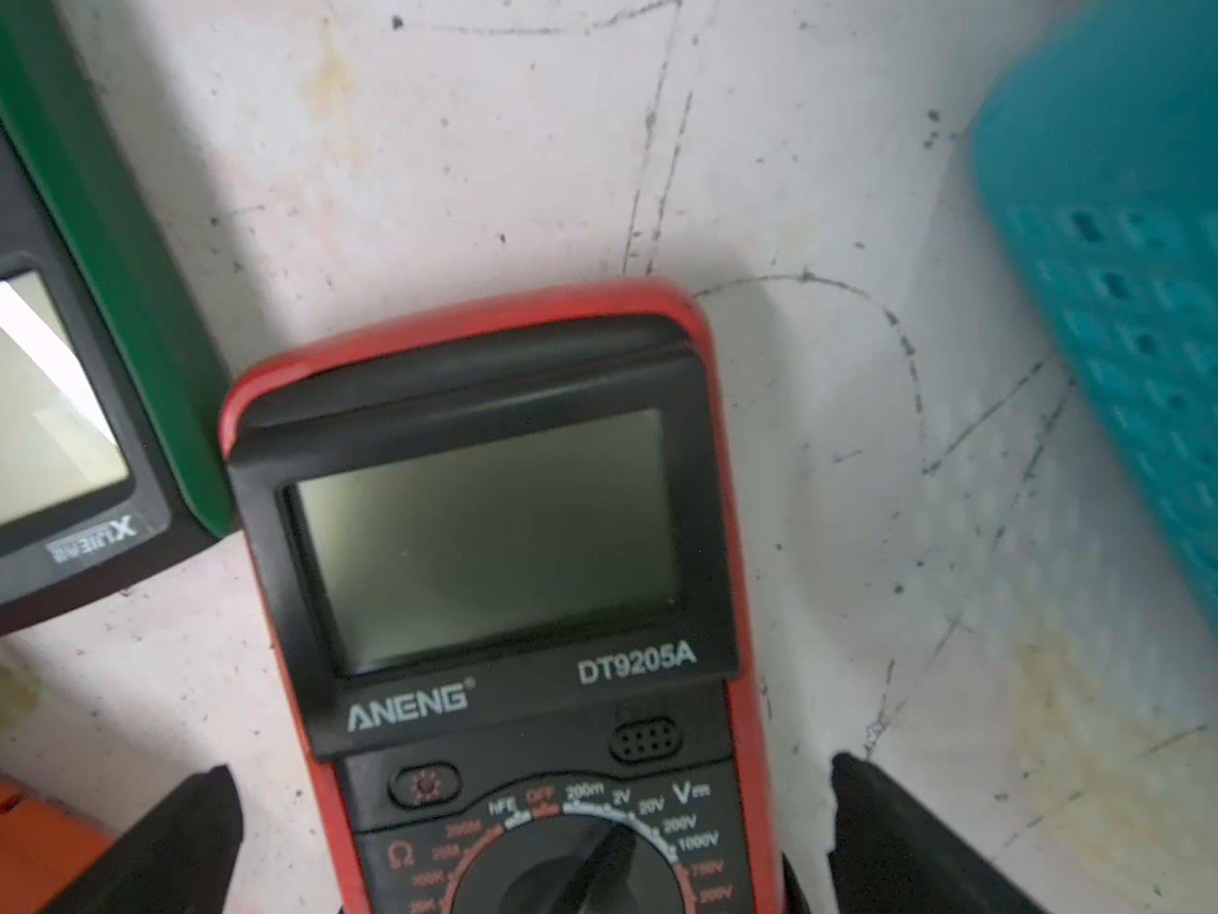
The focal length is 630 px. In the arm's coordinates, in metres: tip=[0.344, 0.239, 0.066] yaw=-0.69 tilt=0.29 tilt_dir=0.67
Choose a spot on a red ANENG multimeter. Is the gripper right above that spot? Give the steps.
Red ANENG multimeter: pixel (508, 563)
Where the gripper would land: (522, 738)
Gap right in the picture ≈ -0.002 m
Gap up in the picture ≈ 0.029 m
Picture right, in the arm's axes = (cos(yaw), sin(yaw)) = (cos(-0.69), sin(-0.69)) = (0.771, -0.637)
Picture up, in the arm's axes = (-sin(yaw), cos(yaw)) = (0.637, 0.771)
Move = gap right × picture right + gap up × picture up = -0.002 × (0.771, -0.637) + 0.029 × (0.637, 0.771) = (0.017, 0.024) m
Goal = tip + move = (0.344, 0.239) + (0.017, 0.024) = (0.361, 0.263) m
Length of the move = √(0.017² + 0.024²) = 0.029 m
Lined up (within 0.02 m)? 0.029 ≥ 0.02, so no
